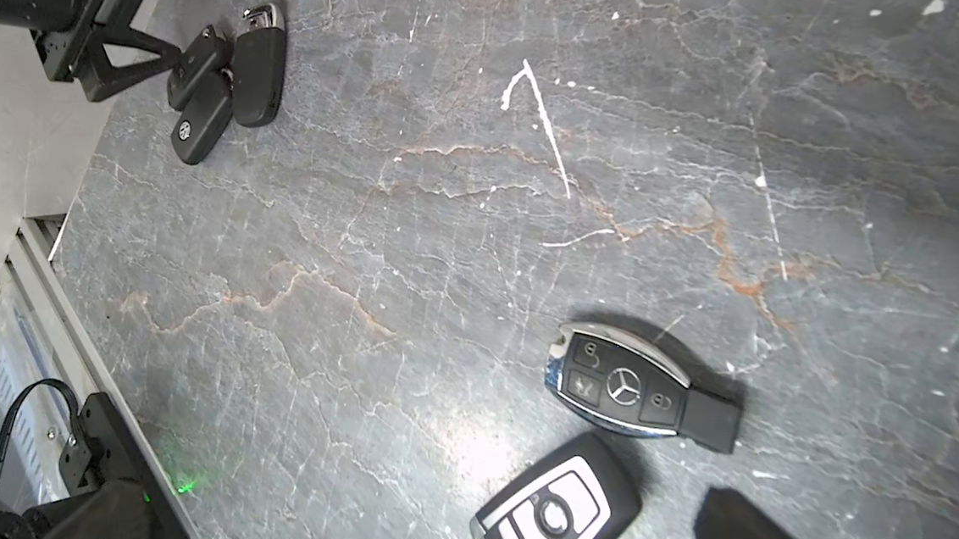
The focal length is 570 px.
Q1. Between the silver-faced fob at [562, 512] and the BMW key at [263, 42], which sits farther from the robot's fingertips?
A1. The BMW key.

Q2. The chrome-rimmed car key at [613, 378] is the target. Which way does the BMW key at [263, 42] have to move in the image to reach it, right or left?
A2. Right.

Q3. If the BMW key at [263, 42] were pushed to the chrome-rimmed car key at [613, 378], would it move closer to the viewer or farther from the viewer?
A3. Closer.

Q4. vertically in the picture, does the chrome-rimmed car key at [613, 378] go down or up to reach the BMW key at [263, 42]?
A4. Up.

